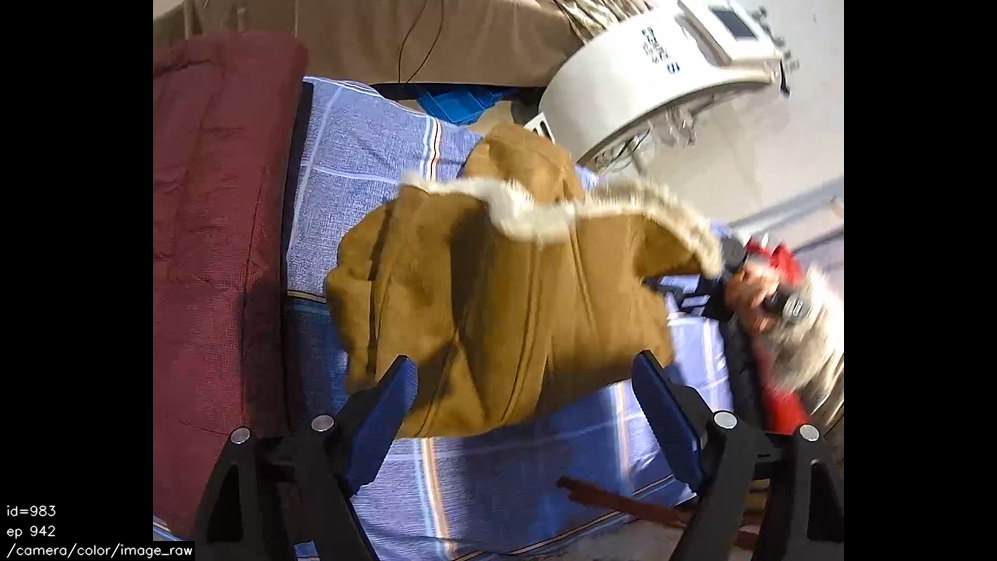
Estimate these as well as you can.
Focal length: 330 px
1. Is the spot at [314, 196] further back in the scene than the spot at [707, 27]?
No.
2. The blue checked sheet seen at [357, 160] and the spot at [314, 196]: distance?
A straight line from the blue checked sheet seen at [357, 160] to the spot at [314, 196] would be 7 centimeters long.
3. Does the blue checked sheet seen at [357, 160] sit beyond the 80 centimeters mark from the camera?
No.
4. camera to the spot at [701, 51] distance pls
The camera sees the spot at [701, 51] at a depth of 65 centimeters.
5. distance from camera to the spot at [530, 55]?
Relative to the camera, the spot at [530, 55] sits at a depth of 105 centimeters.
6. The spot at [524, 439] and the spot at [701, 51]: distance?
Taking depth into account, the spot at [524, 439] and the spot at [701, 51] are 109 centimeters apart.
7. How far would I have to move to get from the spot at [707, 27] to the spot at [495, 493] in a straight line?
The spot at [495, 493] lies at a distance from the spot at [707, 27] of about 120 centimeters.
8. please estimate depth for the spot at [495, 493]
The z-distance from the camera to the spot at [495, 493] is 33 centimeters.
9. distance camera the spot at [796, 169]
The spot at [796, 169] lies at roughly 76 centimeters from the camera.
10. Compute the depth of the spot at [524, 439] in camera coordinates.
The spot at [524, 439] has a depth from the camera of 36 centimeters.
